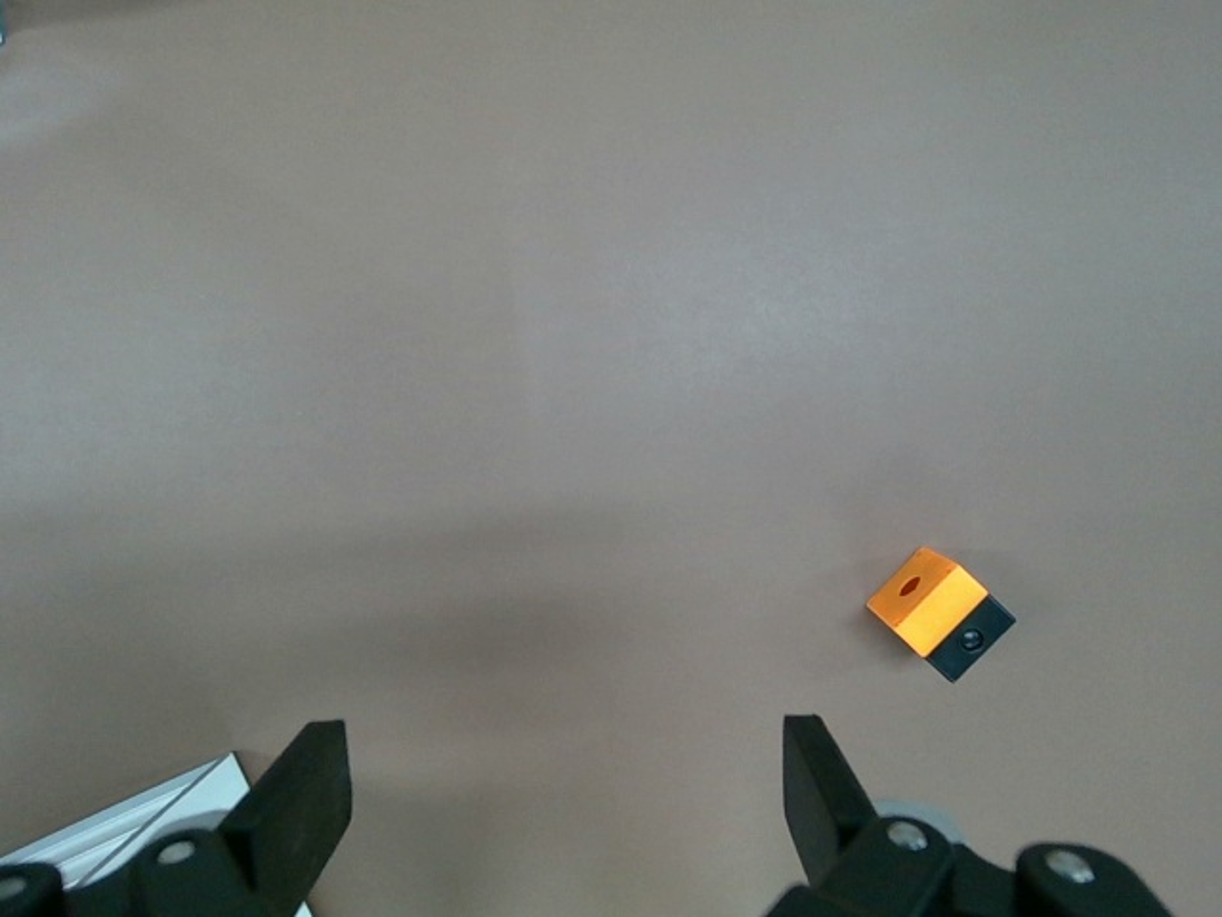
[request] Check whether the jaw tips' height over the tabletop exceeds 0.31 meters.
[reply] Yes.
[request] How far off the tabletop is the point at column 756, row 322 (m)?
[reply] ~0.00 meters.
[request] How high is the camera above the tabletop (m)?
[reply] ~0.63 meters.
